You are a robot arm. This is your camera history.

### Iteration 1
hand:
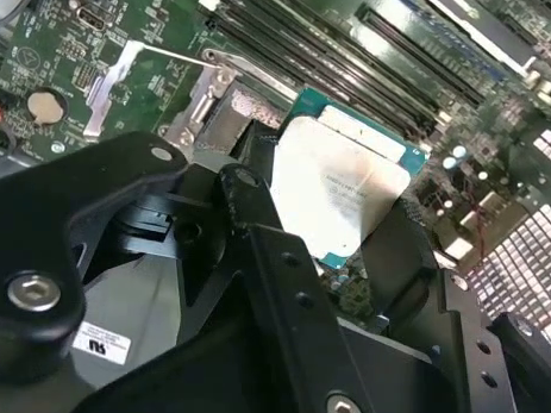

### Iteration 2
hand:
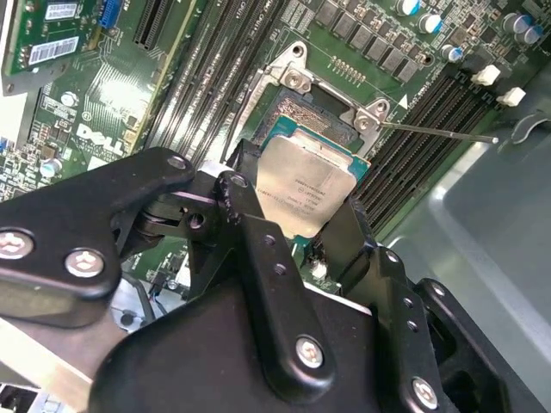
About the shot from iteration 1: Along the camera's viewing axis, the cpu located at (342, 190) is 15cm out.
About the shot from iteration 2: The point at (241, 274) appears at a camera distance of 8cm.
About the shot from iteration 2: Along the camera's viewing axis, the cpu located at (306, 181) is 15cm out.
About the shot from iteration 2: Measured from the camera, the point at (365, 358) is 8cm away.
